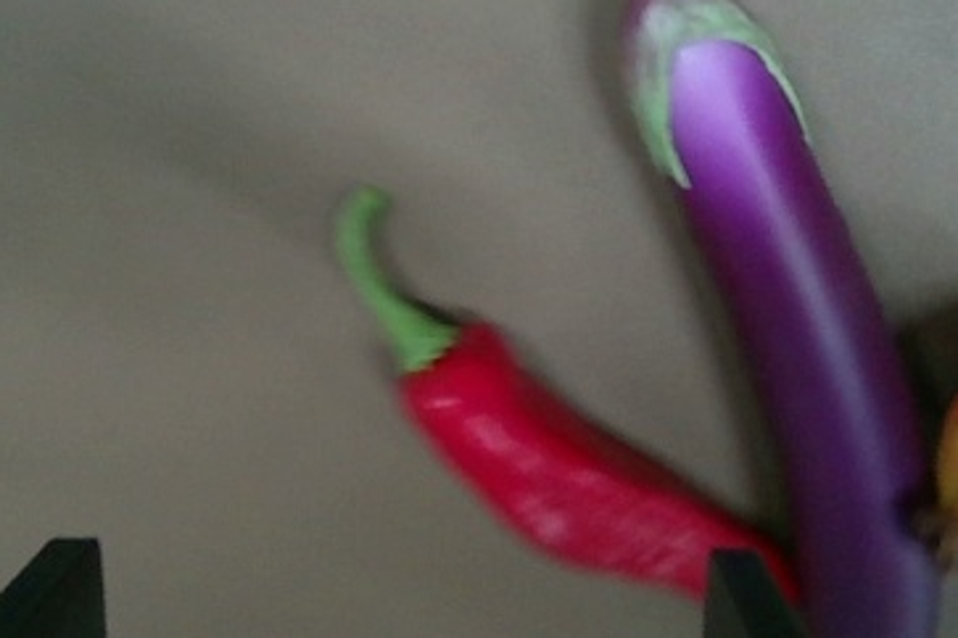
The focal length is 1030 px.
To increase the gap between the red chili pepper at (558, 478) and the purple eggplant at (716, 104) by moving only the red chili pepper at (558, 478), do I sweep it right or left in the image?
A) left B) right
A)
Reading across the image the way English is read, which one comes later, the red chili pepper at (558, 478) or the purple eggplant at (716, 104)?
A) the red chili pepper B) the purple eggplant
B)
